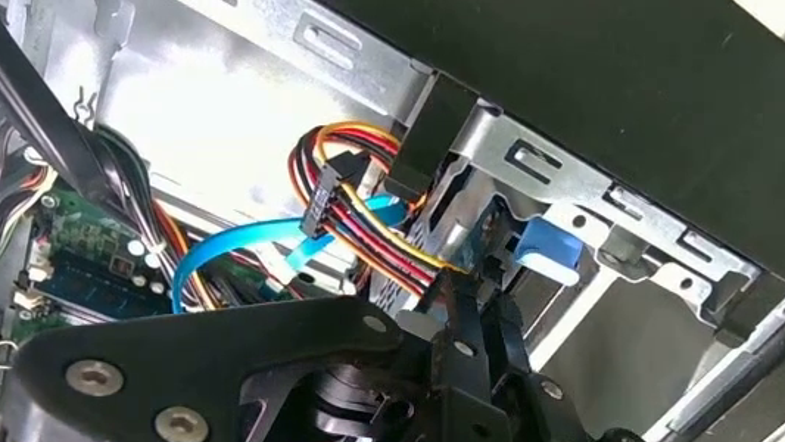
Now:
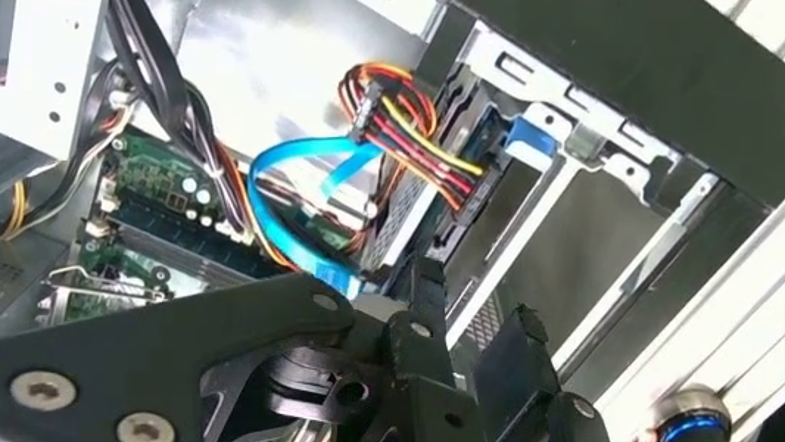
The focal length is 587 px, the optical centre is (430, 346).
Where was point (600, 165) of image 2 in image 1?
[645, 275]
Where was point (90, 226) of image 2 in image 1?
[19, 296]
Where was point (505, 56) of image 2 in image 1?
[521, 146]
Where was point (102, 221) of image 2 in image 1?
[32, 292]
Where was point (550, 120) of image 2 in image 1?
[580, 221]
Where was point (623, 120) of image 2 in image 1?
[685, 228]
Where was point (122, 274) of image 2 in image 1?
hidden
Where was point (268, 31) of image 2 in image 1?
[225, 67]
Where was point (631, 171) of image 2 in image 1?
[687, 283]
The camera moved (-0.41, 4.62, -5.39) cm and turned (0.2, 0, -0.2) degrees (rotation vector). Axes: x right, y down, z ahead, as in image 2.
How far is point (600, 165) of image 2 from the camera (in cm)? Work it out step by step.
In image 1: (645, 275)
Lens distortion: small
Without the rotation = (645, 275) rotated by (-0.2, 0, 0.2) degrees = (645, 278)
Disparity in y = 278 − 165 = 113 px
Pixels from centre = 278 − 346 = -68 px
Depth = (focal length × move down − pixels from centre × move ahead) / disparity = (587 × 4.62 − (-68) × (-5.39)) / 113 = (2711.94 − 366.52) / 113 = 2345.42 / 113 = 20.8 cm
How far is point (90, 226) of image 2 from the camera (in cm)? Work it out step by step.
In image 1: (19, 296)
Lens distortion: small
Without the rotation = (19, 296) rotated by (-0.2, 0, 0.2) degrees = (19, 297)
Disparity in x = 19 − 90 = -71 px
Pixels from centre = 19 − 430 = -411 px
Depth = (focal length × move right − pixels from centre × move ahead) / disparity = (587 × (-0.41) − (-411) × (-5.39)) / (-71) = (-240.67 − 2215.29) / (-71) = -2455.96 / (-71) = 34.6 cm
